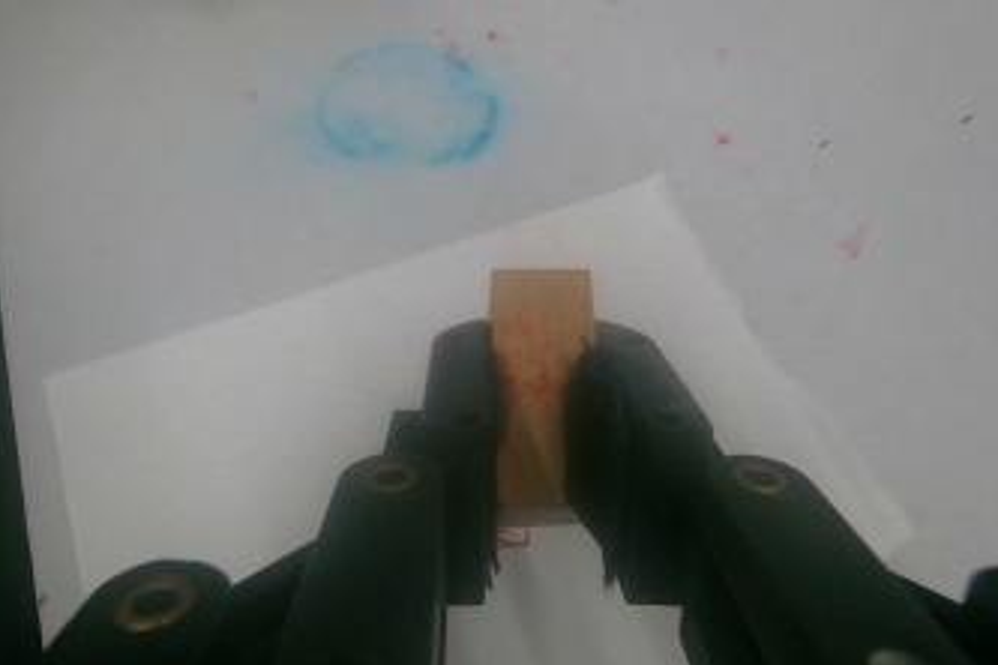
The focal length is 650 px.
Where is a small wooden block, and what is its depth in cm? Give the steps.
Location: (540, 298)
Edges: (542, 271), (542, 522)
Apparent size = 522 - 271 = 251 px
Physical size ~ 3.7 cm
Distance from the camera = focal length * physical size / apparent size = 650 * 3.7 / 251 = 9.6 cm
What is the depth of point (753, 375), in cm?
14.5
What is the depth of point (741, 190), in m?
0.17
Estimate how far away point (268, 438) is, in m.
0.13
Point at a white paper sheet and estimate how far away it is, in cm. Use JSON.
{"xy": [214, 426], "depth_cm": 13.4}
